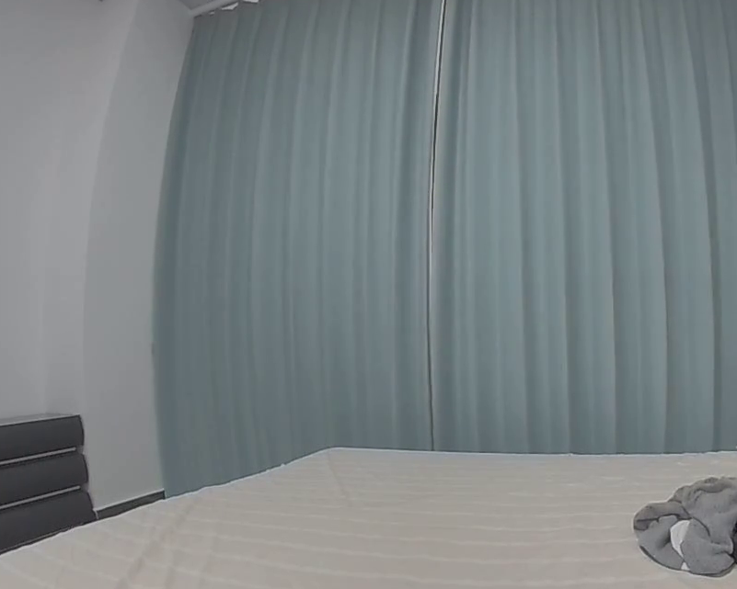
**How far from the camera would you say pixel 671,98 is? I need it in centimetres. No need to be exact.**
174

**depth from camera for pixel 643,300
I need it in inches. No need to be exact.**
66

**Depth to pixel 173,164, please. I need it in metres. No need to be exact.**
2.89

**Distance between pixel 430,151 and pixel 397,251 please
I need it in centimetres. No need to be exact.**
47

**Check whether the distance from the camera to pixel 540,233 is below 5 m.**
Yes.

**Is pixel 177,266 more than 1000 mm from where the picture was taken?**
Yes.

